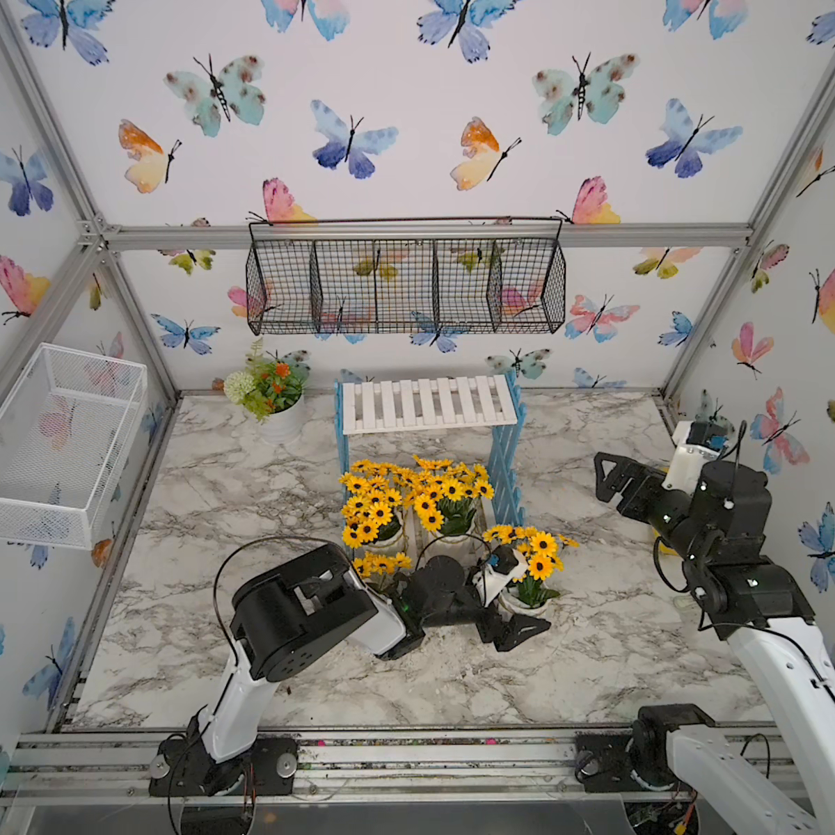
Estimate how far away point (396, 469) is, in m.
0.897
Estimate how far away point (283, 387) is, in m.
1.021
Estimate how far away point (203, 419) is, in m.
1.187
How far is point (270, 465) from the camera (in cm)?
109.8
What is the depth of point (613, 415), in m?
1.188
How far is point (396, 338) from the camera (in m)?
1.170
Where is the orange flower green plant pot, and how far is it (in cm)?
(267, 387), 104.2 cm
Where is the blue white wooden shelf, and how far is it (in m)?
(408, 403), 0.835 m
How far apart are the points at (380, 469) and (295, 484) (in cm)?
26.0
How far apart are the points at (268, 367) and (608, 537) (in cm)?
72.6
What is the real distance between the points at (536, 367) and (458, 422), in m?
0.498
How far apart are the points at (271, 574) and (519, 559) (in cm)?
37.6
